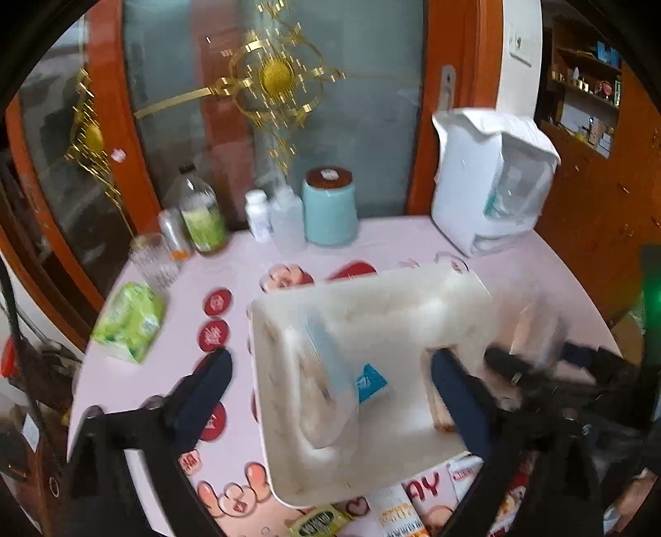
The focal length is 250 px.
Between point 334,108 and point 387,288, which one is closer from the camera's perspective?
point 387,288

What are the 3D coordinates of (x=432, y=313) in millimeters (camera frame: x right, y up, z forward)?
(168, -54, 386)

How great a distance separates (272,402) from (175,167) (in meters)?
0.492

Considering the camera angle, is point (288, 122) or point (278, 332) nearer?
point (278, 332)

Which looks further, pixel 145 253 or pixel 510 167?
pixel 145 253

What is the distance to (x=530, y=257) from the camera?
0.488m

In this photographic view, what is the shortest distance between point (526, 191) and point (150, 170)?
31.57 inches

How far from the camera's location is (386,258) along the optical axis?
1.580ft

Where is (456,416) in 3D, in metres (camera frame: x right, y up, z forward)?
(0.049, -0.052, 0.079)

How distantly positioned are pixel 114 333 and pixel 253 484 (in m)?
0.310

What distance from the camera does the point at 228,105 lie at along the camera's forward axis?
14.65 inches

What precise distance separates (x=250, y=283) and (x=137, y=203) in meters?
0.345

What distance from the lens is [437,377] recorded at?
0.101m

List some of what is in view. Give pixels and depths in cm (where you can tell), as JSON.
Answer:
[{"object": "white tray", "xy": [372, 281], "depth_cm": 33.2}, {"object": "green tissue pack", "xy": [130, 320], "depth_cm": 32.9}, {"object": "white lidded box", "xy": [492, 186], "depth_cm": 34.5}, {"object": "glass", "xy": [155, 260]}, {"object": "teal canister", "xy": [329, 206], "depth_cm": 43.9}, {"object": "blue snack bag", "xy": [371, 383], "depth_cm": 29.6}]

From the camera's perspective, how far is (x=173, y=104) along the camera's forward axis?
336mm

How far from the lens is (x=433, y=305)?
15.54 inches

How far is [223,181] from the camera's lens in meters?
0.487

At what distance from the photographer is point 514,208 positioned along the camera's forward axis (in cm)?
40.6
